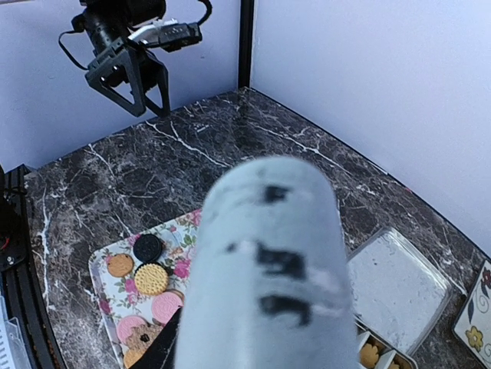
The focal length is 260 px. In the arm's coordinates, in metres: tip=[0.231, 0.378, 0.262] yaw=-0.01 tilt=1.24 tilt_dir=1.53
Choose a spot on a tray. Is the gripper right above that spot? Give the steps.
Tray: at (401, 294)
Going straight down, the gripper lands: below the picture
Offset right in the picture ~ 0.276 m
Offset up in the picture ~ 0.091 m
Picture right, in the arm's axes = (cos(yaw), sin(yaw)) = (cos(-0.01), sin(-0.01)) = (1.000, -0.010)
Picture up, in the arm's axes = (-sin(yaw), cos(yaw)) = (0.010, 1.000)
Move = offset right * picture right + offset up * picture up = 0.276 * (1.000, -0.010) + 0.091 * (0.010, 1.000) = (0.277, 0.088) m
New position = tip + move = (0.231, 0.378) + (0.277, 0.088) = (0.508, 0.466) m
Distance to move = sqrt(0.277**2 + 0.088**2) = 0.291 m
Lined up (within 0.02 m)? 0.291 >= 0.02, so no
